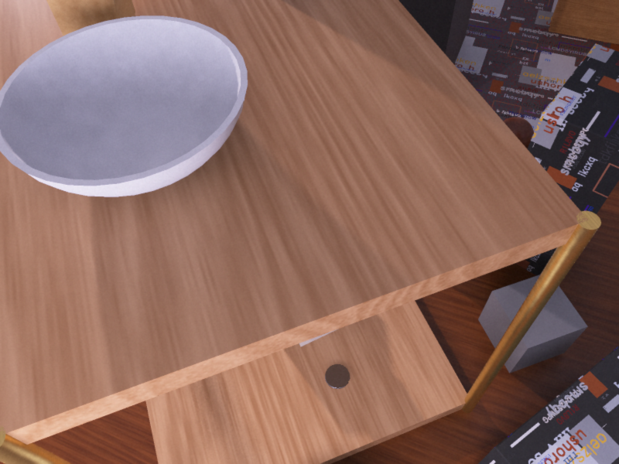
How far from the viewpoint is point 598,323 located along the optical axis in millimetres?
460

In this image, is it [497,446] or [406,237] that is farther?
[497,446]

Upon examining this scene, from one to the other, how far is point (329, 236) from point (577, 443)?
239 millimetres

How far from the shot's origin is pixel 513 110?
1.892 meters

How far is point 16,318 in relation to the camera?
8.05 inches

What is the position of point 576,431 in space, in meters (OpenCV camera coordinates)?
(0.171, 0.128, 0.341)

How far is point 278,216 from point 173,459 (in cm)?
26.0

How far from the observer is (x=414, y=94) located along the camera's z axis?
26.8cm

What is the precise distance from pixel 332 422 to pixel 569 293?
9.62 inches

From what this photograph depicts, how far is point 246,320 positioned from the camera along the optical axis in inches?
7.86

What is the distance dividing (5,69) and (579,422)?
15.97 inches

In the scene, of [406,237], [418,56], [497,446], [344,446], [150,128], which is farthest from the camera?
[344,446]

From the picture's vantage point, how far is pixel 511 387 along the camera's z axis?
43.2cm

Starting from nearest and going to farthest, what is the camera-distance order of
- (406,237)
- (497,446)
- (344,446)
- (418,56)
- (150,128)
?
1. (406,237)
2. (150,128)
3. (418,56)
4. (497,446)
5. (344,446)

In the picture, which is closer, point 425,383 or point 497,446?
point 497,446

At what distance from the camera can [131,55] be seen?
267 millimetres

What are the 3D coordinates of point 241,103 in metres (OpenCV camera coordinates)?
(-0.028, -0.054, 0.222)

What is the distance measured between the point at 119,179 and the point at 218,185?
49mm

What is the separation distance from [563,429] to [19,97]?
0.363 meters

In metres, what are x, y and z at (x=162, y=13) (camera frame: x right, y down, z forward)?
(-0.088, -0.131, 0.318)

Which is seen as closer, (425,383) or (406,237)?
(406,237)

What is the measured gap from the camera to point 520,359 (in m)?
0.416

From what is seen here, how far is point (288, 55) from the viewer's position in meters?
0.290
